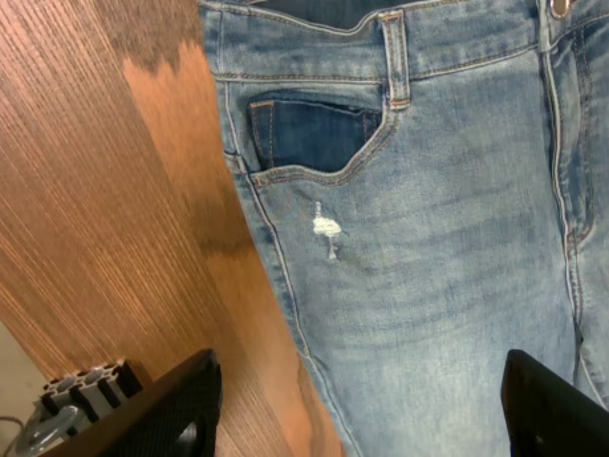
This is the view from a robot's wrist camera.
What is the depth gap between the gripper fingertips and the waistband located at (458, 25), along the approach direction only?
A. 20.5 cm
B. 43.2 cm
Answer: A
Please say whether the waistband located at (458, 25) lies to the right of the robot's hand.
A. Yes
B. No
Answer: A
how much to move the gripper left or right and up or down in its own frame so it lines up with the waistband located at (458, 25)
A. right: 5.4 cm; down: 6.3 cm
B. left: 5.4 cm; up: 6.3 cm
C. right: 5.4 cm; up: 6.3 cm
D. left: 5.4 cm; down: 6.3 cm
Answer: C
